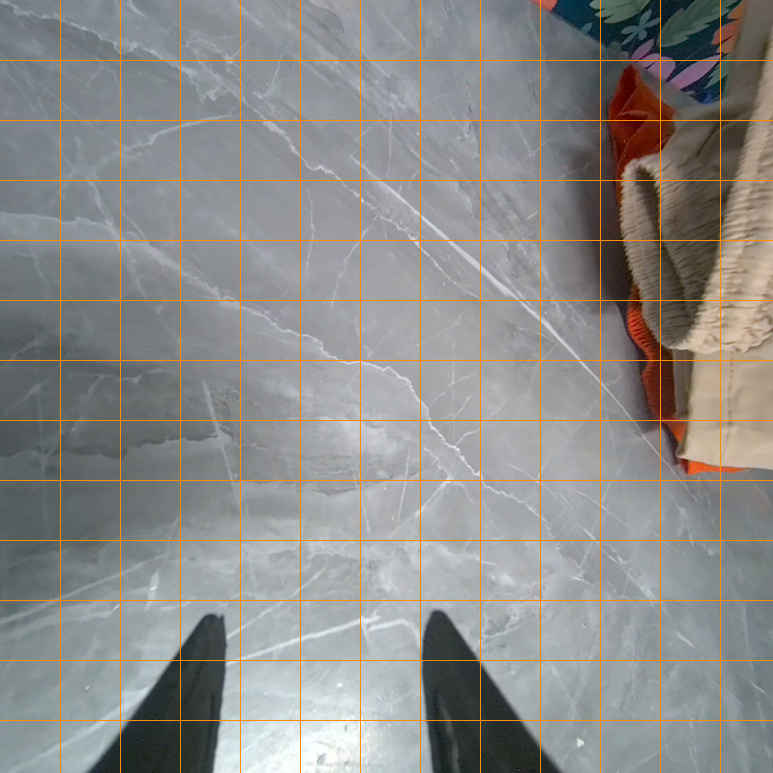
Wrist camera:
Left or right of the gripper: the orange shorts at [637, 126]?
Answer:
For the orange shorts at [637, 126], it's right.
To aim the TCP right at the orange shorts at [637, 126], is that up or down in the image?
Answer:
Up, toward the orange shorts at [637, 126].
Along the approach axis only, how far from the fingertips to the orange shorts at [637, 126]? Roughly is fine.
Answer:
About 13 inches along the axis.
